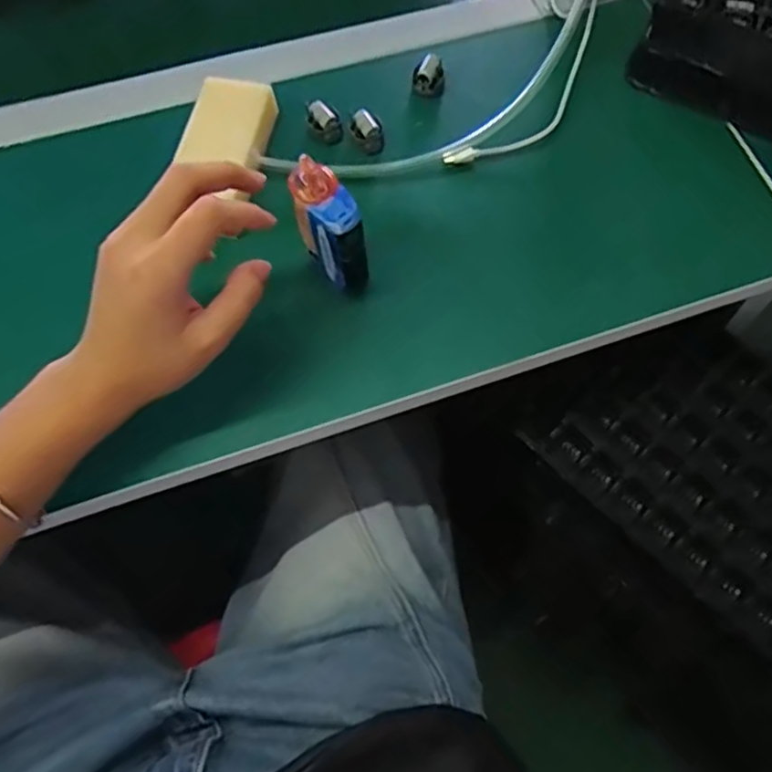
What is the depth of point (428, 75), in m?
0.52
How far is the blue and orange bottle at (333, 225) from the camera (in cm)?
43.1
